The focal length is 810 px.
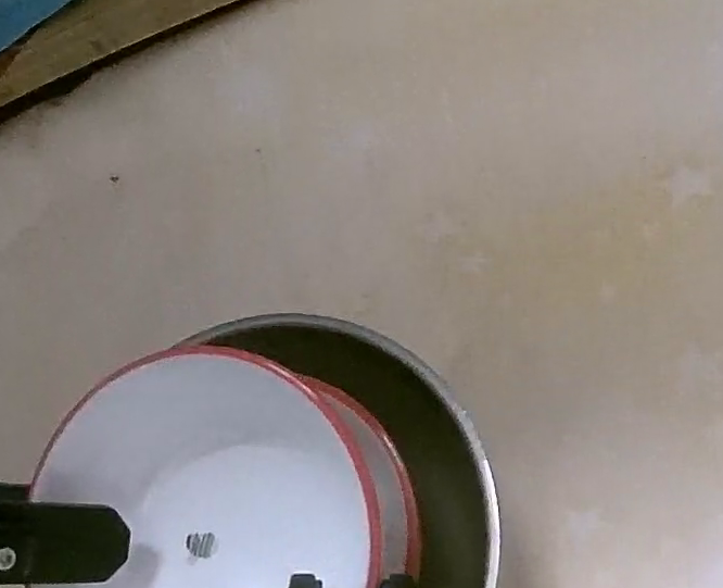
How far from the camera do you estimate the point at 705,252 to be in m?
0.236

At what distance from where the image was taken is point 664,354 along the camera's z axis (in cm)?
22.4

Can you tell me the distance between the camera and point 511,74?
28.5 cm

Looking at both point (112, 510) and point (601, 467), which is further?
point (601, 467)

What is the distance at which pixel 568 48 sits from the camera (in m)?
0.274

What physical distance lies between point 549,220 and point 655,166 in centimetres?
4.2

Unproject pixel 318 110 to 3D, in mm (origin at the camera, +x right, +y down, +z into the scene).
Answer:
(-17, -73, 312)

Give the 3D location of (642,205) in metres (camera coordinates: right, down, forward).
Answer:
(0.092, -0.031, 0.251)

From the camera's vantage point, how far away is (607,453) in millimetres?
214

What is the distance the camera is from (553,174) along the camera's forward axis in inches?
10.57

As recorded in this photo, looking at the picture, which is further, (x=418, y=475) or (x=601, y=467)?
(x=601, y=467)

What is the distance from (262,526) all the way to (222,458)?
1.8cm

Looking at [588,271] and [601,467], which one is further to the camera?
[588,271]

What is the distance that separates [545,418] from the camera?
0.225m

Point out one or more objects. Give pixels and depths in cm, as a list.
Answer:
- white table (554, 169): 26.9 cm
- larger metal bowl (445, 452): 17.4 cm

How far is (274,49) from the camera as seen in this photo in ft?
1.012

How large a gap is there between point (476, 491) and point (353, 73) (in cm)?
19.0
